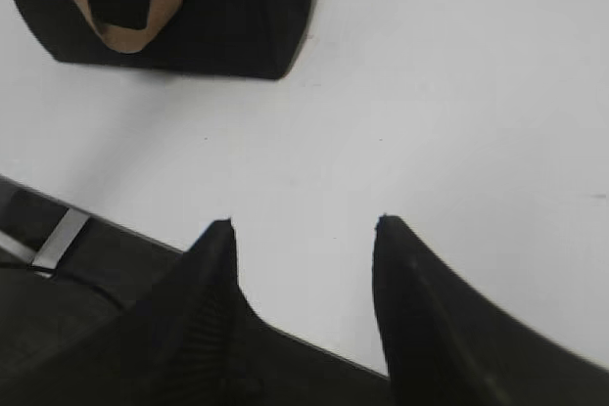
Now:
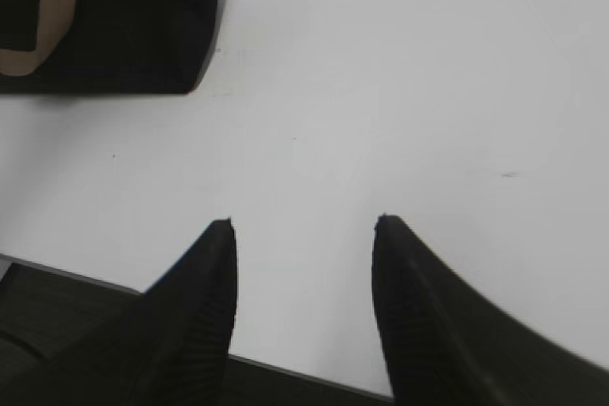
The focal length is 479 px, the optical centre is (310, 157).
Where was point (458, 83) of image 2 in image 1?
[560, 90]
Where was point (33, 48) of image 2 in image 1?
[144, 27]
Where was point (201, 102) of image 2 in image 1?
[289, 91]
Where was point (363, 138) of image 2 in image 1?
[452, 140]
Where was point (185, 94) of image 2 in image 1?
[276, 81]
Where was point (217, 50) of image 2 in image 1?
[310, 36]
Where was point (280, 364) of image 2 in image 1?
[353, 354]
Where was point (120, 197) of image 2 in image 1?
[213, 175]
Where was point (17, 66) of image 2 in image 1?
[127, 43]
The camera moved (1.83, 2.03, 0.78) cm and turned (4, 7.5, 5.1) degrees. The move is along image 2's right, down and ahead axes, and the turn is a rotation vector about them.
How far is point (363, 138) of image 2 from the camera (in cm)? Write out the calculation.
Same point in image 1: (452, 140)
Lens distortion: small
Corrected for the turn = (452, 140) rotated by (-4, -7.5, -5.1) degrees = (385, 164)
Shift in y = 164 - 138 = 26 px
Pixels from centre = 164 - 157 = 7 px
Depth = (focal length * move down - pixels from centre * move ahead) / shift = (479 * 2.03 - 7 * 0.78) / 26 = (972.37 - 5.46) / 26 = 966.91 / 26 = 37.2 cm
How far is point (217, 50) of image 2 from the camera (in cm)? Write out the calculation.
Same point in image 1: (310, 36)
Lens distortion: small
Corrected for the turn = (310, 36) rotated by (-4, -7.5, -5.1) degrees = (238, 73)
Shift in y = 73 - 50 = 23 px
Pixels from centre = 73 - 157 = -84 px
Depth = (focal length * move down - pixels from centre * move ahead) / shift = (479 * 2.03 - (-84) * 0.78) / 23 = (972.37 - (-65.52)) / 23 = 1037.89 / 23 = 45.1 cm
